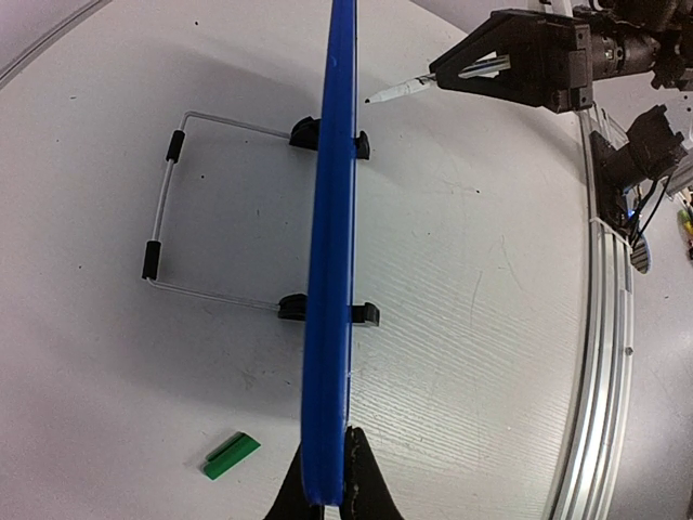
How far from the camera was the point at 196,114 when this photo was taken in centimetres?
30.7

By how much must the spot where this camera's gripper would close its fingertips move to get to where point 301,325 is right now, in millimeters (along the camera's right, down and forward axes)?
(-26, 1, 173)

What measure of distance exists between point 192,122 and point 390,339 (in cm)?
25.5

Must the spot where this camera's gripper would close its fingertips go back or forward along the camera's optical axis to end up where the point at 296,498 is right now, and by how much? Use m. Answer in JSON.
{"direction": "back", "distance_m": 0.033}

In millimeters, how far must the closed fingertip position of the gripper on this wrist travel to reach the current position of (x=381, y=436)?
183

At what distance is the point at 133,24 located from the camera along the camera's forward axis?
13.02 inches

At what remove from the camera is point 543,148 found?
454 millimetres

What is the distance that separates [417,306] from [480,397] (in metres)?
0.100

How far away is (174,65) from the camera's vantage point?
0.323m

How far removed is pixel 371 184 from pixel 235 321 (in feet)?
0.566

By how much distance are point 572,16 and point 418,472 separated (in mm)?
358

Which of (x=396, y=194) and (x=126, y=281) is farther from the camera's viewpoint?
(x=396, y=194)

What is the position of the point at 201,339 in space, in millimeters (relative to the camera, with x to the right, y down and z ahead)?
(-95, 60, 242)

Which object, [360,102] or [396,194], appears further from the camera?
[360,102]

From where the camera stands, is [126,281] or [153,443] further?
[126,281]

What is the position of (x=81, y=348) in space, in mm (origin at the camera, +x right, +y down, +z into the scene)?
(-180, 67, 211)

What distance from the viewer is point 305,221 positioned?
30.0 cm

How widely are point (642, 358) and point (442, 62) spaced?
1.485ft

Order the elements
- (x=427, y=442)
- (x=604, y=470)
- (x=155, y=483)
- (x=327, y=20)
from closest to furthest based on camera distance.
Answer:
1. (x=155, y=483)
2. (x=427, y=442)
3. (x=604, y=470)
4. (x=327, y=20)

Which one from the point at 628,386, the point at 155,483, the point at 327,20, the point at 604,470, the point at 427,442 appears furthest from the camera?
the point at 327,20

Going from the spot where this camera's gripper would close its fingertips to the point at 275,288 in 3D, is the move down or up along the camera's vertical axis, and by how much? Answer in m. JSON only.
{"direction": "up", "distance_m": 0.025}

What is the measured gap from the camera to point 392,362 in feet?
0.909

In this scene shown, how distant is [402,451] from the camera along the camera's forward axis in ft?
0.825

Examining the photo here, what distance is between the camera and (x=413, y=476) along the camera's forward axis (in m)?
0.246

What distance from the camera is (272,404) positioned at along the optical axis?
23.9 centimetres

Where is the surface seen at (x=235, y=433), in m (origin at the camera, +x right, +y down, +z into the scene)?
(-0.069, 0.123, 0.224)

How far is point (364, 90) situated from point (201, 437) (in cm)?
36.7
